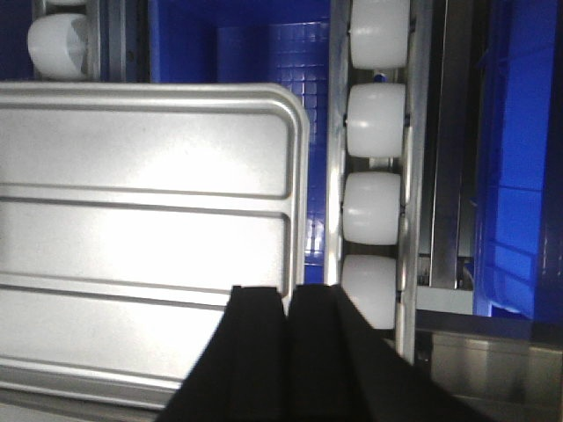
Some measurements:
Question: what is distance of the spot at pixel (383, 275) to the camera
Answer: ~18.6 cm

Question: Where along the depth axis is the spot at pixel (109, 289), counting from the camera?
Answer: ~20.2 cm

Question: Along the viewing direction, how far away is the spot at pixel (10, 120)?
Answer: ~20.8 cm

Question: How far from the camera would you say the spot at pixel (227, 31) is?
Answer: ~78.1 cm

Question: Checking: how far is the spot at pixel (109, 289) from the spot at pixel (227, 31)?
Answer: ~67.0 cm

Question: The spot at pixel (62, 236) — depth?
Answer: ~21.3 cm

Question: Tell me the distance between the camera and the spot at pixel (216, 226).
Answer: ~20.6 cm

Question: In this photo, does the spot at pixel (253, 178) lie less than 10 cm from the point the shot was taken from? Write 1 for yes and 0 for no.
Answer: 0

